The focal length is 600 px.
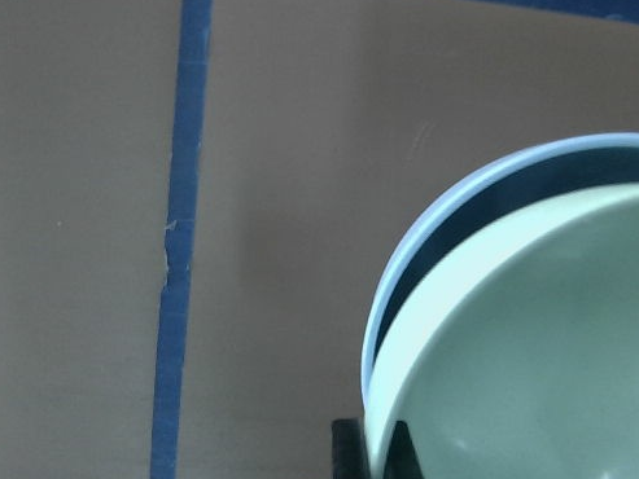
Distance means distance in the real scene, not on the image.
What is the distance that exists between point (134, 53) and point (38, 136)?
0.143 feet

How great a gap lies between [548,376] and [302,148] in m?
0.111

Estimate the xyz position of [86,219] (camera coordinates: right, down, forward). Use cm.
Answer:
(-8.3, -0.7, 21.3)

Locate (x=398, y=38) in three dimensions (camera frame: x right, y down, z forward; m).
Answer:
(0.027, -0.069, 0.206)

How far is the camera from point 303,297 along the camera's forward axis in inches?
8.82

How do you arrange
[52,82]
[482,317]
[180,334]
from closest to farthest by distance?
[482,317] → [52,82] → [180,334]

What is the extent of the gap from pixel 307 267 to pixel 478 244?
0.254 ft

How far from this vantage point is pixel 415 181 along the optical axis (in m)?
0.216

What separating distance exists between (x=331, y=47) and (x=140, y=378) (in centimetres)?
14.0

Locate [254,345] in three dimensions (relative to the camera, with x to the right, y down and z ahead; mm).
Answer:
(-25, 40, 227)

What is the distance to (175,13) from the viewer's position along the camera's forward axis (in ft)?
0.658

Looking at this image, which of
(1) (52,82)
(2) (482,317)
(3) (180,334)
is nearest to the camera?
(2) (482,317)

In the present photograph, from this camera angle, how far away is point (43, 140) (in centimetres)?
20.6

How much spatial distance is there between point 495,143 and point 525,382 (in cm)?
8.4

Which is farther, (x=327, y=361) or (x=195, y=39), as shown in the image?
(x=327, y=361)

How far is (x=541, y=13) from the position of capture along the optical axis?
0.681 ft

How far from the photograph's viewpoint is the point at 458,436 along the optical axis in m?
0.185

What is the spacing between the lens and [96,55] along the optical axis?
20.2 cm

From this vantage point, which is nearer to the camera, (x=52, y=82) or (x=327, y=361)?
(x=52, y=82)

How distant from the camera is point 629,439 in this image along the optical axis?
188 mm

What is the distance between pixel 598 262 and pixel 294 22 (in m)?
0.123

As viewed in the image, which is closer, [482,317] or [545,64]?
[482,317]

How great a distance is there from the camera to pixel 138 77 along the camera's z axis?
0.204 m
